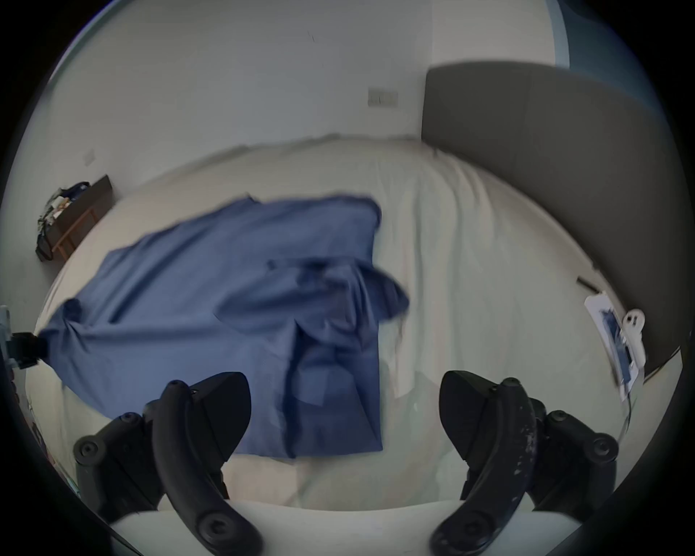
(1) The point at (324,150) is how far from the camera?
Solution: Approx. 69.9cm.
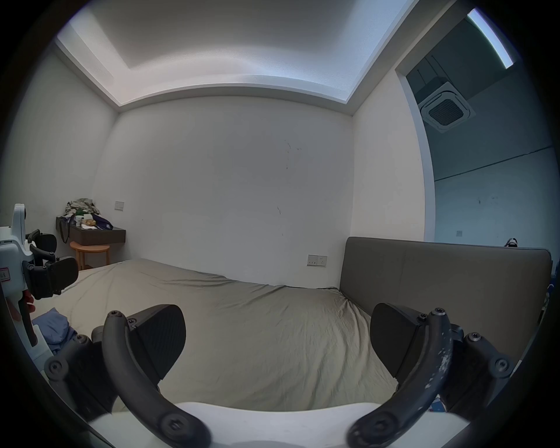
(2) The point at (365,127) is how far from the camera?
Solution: Approx. 124.6cm.
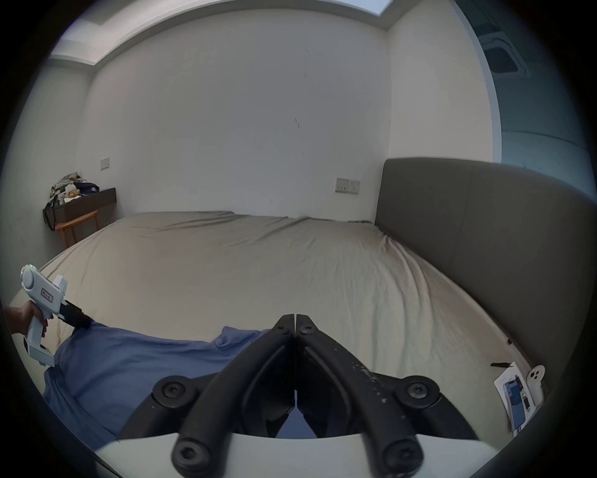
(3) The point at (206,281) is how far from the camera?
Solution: Approx. 46.7cm.
